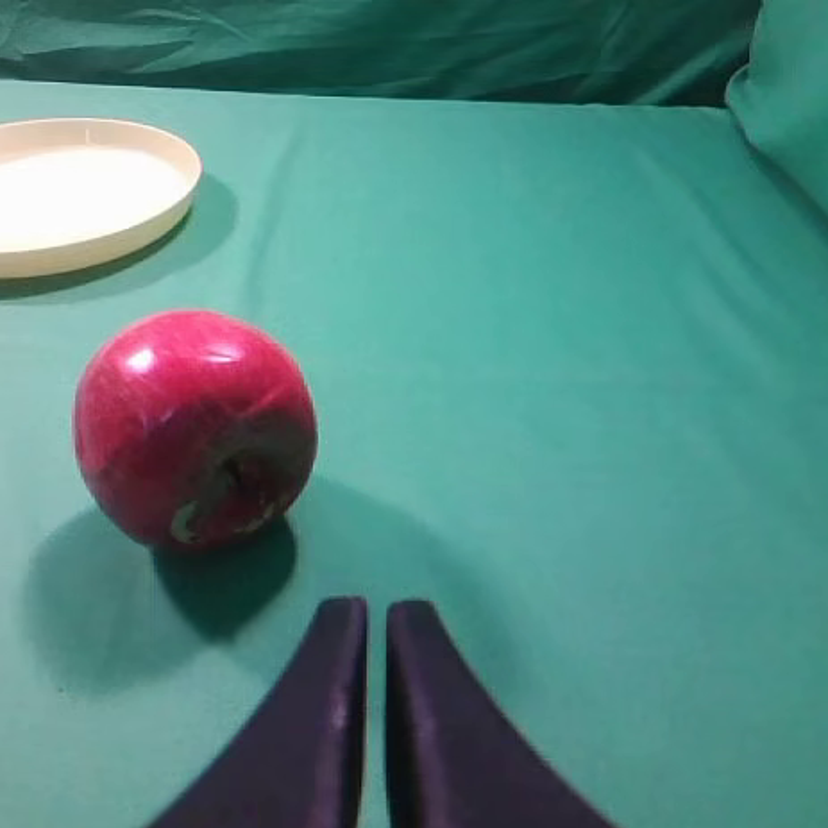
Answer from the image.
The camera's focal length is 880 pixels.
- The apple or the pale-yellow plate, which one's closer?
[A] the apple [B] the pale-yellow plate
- A
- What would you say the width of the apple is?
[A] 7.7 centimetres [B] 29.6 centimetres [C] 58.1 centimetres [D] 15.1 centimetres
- A
